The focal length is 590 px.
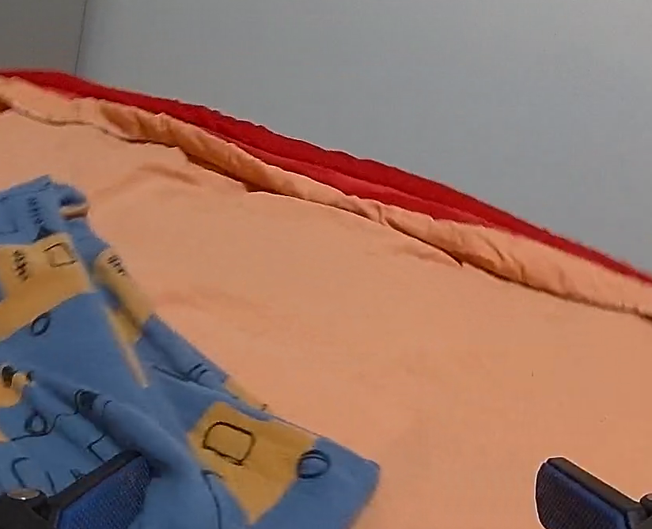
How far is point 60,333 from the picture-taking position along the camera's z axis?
0.18m

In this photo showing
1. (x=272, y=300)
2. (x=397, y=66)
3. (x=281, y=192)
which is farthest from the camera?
(x=397, y=66)

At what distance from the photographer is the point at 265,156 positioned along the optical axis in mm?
479

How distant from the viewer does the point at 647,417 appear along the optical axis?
0.26 meters

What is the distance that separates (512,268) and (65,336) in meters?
0.28

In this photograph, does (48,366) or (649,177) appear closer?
(48,366)

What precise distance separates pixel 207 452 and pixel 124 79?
5.136 ft

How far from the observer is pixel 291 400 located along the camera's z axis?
21.3 cm

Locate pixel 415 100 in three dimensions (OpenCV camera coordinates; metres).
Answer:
(0.203, -0.379, 1.314)

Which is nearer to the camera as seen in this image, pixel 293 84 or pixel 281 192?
pixel 281 192

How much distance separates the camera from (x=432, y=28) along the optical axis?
1.25 meters

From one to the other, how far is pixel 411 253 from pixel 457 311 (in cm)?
6.5

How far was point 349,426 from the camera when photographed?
206 millimetres

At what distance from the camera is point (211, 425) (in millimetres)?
175

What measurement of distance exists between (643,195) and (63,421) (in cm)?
134.2

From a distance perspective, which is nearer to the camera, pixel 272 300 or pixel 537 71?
pixel 272 300

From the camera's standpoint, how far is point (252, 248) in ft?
1.05

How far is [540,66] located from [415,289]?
3.536 feet

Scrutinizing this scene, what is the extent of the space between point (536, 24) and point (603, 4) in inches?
6.38

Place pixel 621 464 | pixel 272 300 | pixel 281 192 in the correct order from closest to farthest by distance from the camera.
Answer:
1. pixel 621 464
2. pixel 272 300
3. pixel 281 192

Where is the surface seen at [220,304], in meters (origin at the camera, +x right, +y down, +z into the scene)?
(-0.047, 0.017, 0.261)

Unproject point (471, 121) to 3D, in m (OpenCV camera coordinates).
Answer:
(0.326, -0.330, 1.291)

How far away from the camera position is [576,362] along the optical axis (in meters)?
0.29
